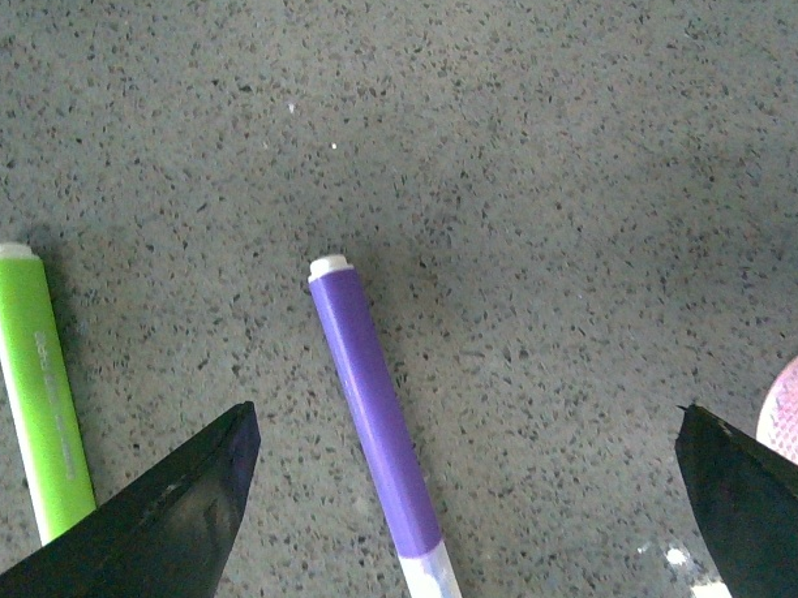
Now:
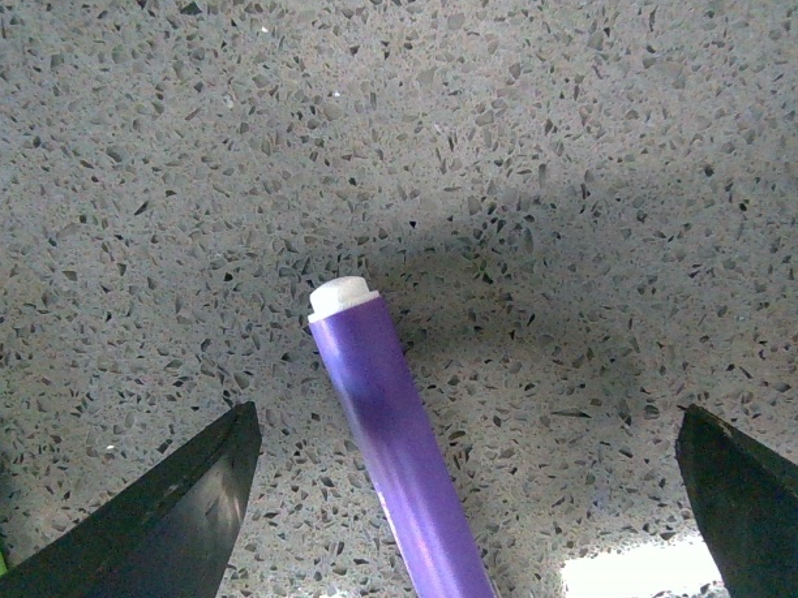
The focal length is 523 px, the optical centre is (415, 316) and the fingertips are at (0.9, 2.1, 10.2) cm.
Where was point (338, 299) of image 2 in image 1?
[328, 265]
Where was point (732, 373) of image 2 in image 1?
[573, 331]
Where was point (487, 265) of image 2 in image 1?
[422, 256]
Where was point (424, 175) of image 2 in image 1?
[385, 197]
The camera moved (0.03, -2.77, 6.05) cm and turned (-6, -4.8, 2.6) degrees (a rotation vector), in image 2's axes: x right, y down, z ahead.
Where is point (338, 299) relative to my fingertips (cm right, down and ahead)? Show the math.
In image 1: (328, 265)
Lens distortion: small
With the camera's turn undone = (328, 265) rotated by (6, 4.8, -2.6) degrees = (368, 213)
Shift in y = 213 − 299 = -86 px
Pixels from centre = 213 − 316 = -103 px
Depth = (focal length × move down − pixels from centre × move ahead) ÷ shift = (523 × (-2.77) − (-103) × 6.05) ÷ (-86) = (-1448.71 − (-623.15)) ÷ (-86) = -825.56 ÷ (-86) = 9.6 cm
Right of the camera = (x − centre x) × depth ÷ focal length = (338 − 415) × 9.6 ÷ 523 = -1.4 cm
Down from the camera = (y − centre y) × depth ÷ focal length = (299 − 316) × 9.6 ÷ 523 = -0.3 cm
From the fingertips = (right, down, depth) − fingertips = (-1.4, -0.3, 9.6) − (0.9, 2.1, 10.2) = (-2.3, -2.4, -0.6) cm
Is that point where the fingertips would close? no
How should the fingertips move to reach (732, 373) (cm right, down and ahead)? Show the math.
In image 1: (573, 331)
Lens distortion: small
With the camera's turn undone = (573, 331) rotated by (6, 4.8, -2.6) degrees = (622, 267)
Shift in x = 622 − 732 = -110 px
Pixels from centre = 622 − 415 = 207 px
Depth = (focal length × move right − pixels from centre × move ahead) ÷ shift = (523 × 0.03 − 207 × 6.05) ÷ (-110) = (15.69 − 1252.35) ÷ (-110) = -1236.66 ÷ (-110) = 11.2 cm
Right of the camera = (x − centre x) × depth ÷ focal length = (732 − 415) × 11.2 ÷ 523 = 6.8 cm
Down from the camera = (y − centre y) × depth ÷ focal length = (373 − 316) × 11.2 ÷ 523 = 1.2 cm
From the fingertips = (right, down, depth) − fingertips = (6.8, 1.2, 11.2) − (0.9, 2.1, 10.2) = (5.9, -0.9, 1.0) cm
Is that point where the fingertips would close? no
